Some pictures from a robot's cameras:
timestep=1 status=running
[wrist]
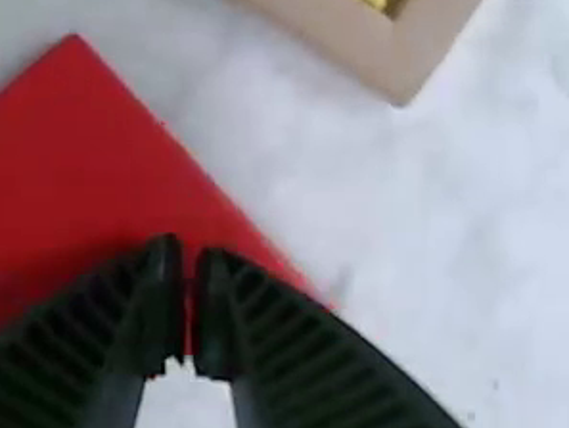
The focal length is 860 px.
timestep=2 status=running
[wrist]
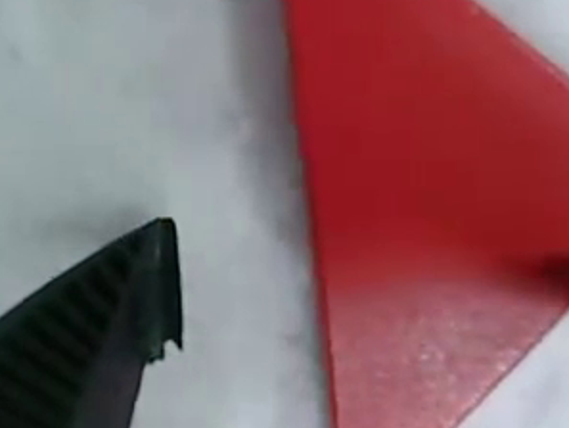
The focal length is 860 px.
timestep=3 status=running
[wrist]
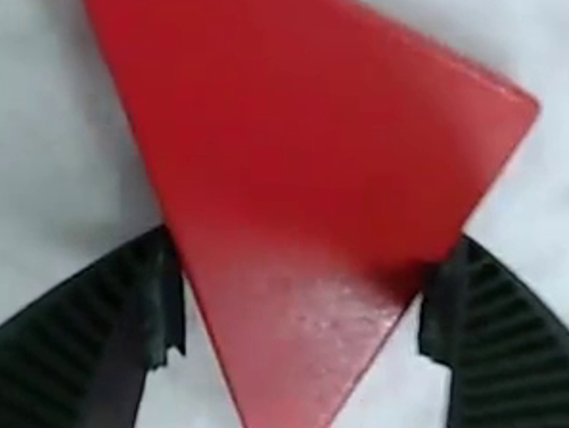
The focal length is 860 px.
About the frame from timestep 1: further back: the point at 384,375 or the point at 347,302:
The point at 347,302
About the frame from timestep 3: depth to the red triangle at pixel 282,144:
117 millimetres
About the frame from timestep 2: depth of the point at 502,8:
117 millimetres
